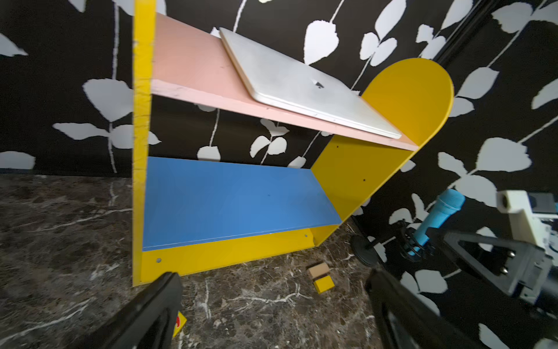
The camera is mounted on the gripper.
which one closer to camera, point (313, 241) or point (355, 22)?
Point (355, 22)
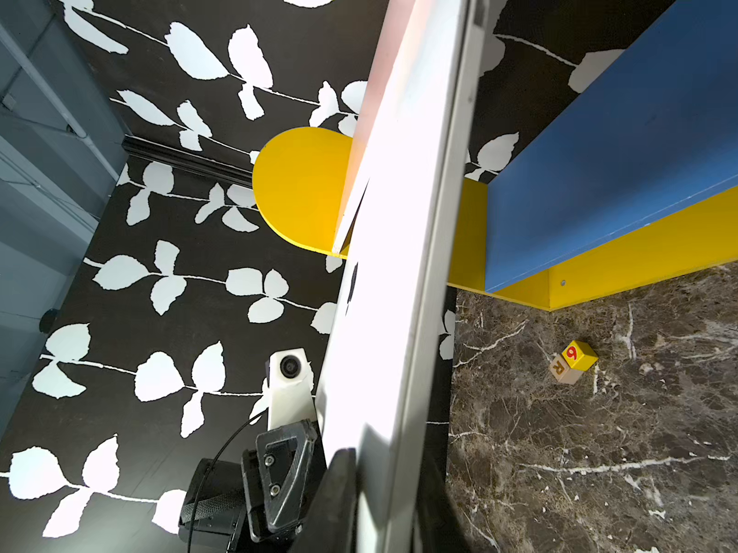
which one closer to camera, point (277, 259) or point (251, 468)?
Point (251, 468)
